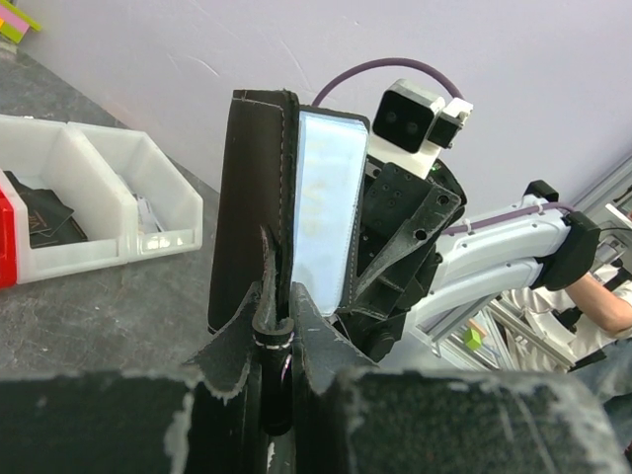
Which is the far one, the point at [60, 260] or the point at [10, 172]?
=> The point at [10, 172]
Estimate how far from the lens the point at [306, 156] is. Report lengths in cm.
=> 11.5 cm
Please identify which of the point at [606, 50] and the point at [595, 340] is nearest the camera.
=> The point at [606, 50]
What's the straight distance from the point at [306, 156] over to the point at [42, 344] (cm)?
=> 35.5 cm
